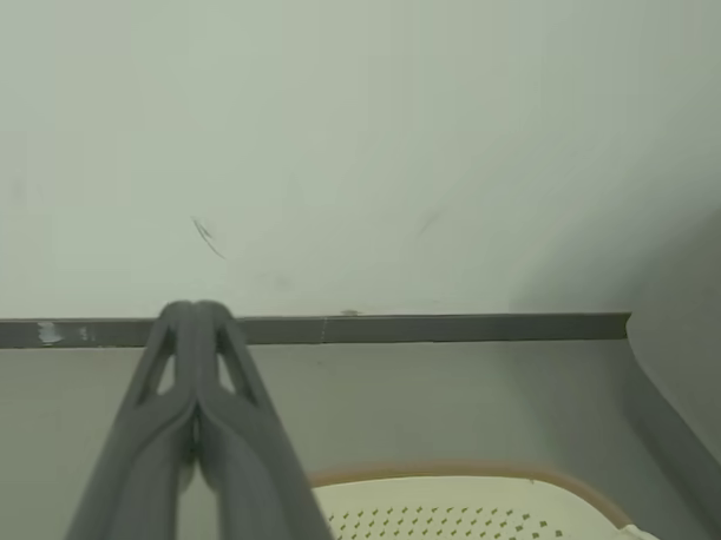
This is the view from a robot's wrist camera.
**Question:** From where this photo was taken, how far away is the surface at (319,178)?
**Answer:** around 24.2 inches

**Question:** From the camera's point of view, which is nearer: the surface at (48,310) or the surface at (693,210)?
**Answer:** the surface at (48,310)

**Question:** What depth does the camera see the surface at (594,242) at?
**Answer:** around 29.8 inches

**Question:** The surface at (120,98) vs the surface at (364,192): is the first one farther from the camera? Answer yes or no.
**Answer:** no

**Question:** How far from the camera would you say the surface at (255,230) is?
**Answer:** around 25.1 inches

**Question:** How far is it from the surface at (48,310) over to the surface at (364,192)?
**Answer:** around 15.6 inches

